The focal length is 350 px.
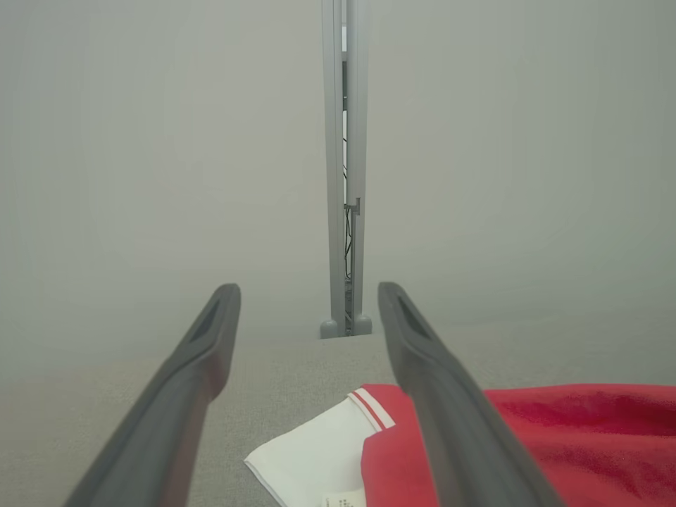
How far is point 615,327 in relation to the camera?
479 millimetres

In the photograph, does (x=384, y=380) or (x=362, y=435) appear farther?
(x=384, y=380)

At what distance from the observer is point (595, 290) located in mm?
820

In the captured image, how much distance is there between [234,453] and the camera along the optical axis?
0.28 meters

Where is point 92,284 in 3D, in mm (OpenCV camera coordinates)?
(-488, 60, 648)

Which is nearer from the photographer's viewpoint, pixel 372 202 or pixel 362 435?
pixel 362 435

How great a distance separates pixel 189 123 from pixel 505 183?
1.980ft

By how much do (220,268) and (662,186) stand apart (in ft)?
3.07

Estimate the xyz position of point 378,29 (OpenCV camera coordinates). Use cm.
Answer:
(6.7, -37.3, 59.1)

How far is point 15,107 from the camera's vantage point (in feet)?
1.75

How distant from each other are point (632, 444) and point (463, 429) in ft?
0.78

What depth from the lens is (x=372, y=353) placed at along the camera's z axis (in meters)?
0.43

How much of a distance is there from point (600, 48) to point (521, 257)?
1.335 feet

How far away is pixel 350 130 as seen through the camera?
64.0cm

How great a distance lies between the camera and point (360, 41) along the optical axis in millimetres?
594

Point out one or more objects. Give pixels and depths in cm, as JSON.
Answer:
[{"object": "garment", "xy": [603, 437], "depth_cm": 21.8}]

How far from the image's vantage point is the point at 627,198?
751 mm

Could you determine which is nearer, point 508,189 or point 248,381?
point 248,381
